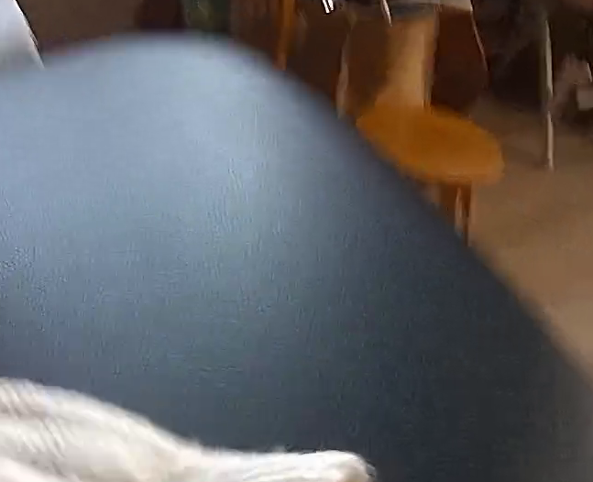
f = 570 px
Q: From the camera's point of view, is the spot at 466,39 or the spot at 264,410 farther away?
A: The spot at 466,39 is further away.
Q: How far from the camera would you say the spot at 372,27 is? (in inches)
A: That's 35.0 in.
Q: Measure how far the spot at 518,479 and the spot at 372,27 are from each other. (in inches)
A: Around 33.3 in.
